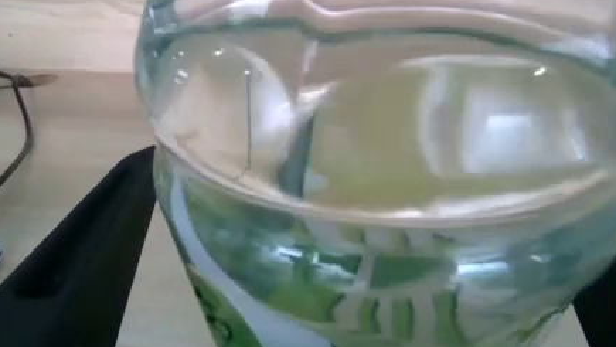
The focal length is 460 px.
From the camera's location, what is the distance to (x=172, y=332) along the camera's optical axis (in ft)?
0.78

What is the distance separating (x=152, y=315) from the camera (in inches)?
9.71

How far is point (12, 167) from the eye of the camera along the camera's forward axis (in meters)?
0.38

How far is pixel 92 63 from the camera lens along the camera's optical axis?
0.58m

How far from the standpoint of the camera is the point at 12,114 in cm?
47.9

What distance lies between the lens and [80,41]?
0.57m

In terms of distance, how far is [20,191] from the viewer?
1.172ft

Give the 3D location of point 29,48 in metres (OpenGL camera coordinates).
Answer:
(-0.356, 0.159, -0.591)

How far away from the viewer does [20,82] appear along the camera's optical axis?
56.1cm

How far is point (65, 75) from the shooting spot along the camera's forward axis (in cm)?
57.6
